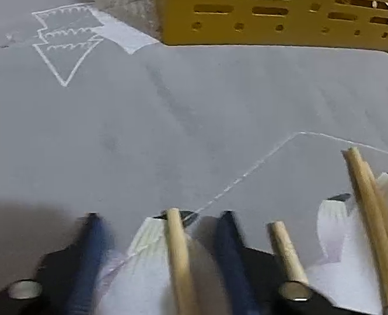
distance from camera to point column 139, row 219?
About 0.127 m
Would you say point column 234, row 266 sits under 0.043 m away from the camera? Return a boolean.
False
From where the camera is, is point column 3, row 178 the more distant one compared to point column 354, row 116? Return a boolean.
False
Find out if point column 382, row 1 is farther than 0.089 m from the camera
Return a boolean.
True
